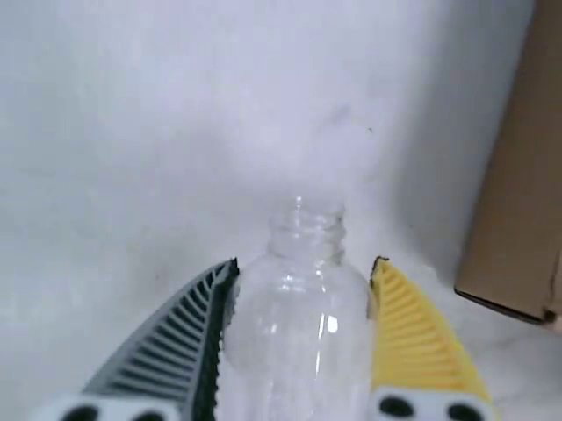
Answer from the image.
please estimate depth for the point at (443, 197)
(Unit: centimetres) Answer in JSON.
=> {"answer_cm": 15.9}
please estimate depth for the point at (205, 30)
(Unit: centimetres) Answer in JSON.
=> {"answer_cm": 15.8}
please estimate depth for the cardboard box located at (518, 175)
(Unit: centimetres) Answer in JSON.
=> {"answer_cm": 13.6}
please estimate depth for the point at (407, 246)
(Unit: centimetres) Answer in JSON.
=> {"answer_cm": 15.8}
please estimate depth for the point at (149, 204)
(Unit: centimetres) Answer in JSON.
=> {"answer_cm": 15.3}
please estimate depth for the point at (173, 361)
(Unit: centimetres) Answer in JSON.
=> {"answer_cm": 8.8}
